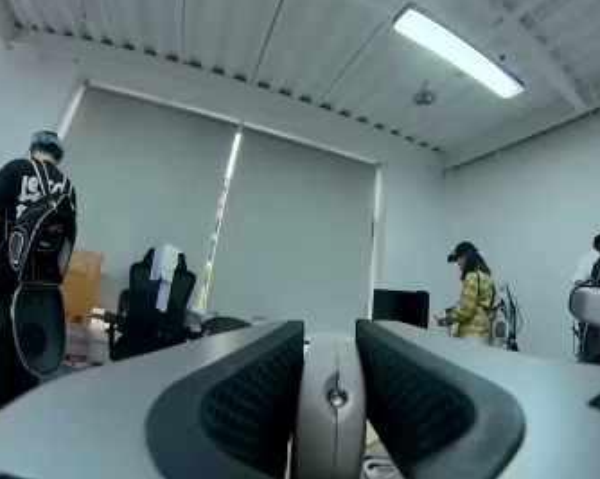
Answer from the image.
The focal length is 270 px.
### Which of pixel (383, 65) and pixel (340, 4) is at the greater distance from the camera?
Pixel (383, 65)

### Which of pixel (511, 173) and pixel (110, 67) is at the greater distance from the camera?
Pixel (511, 173)

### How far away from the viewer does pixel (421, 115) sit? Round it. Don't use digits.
Two hundred eighty-eight centimetres

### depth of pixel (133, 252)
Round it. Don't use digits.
Two hundred sixty-three centimetres

